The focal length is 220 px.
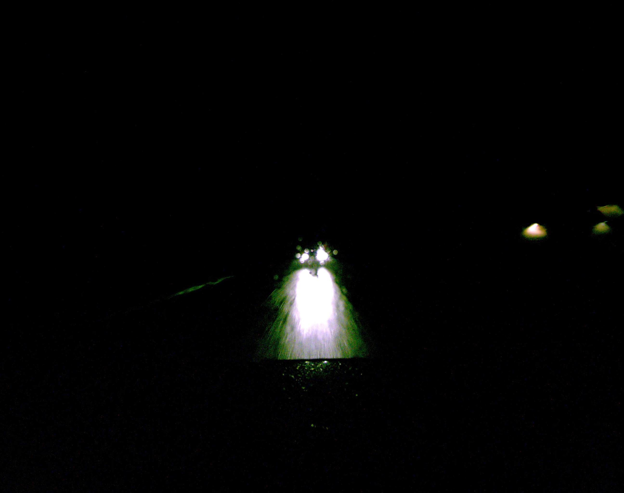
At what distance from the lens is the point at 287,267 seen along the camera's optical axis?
18.6 metres

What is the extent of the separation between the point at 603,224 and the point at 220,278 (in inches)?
3026

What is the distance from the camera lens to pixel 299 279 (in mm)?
11511

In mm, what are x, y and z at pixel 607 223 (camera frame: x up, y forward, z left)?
(5571, 47294, -63506)

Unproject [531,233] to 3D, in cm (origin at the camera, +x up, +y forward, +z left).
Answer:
(334, 4772, -4754)

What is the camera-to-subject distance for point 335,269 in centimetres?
1624

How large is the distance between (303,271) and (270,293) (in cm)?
723

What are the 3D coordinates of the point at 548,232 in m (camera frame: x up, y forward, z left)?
(3.46, 47.66, -51.09)

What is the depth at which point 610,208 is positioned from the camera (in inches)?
2482

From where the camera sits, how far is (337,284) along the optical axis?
9737mm

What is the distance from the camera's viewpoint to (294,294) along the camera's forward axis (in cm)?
790

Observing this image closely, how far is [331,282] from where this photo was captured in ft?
33.3

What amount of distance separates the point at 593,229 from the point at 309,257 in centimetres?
6748

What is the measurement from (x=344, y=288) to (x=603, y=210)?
102 metres

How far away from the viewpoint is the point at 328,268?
16969 mm

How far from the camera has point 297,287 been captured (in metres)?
9.17

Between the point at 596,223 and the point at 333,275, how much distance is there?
69663mm
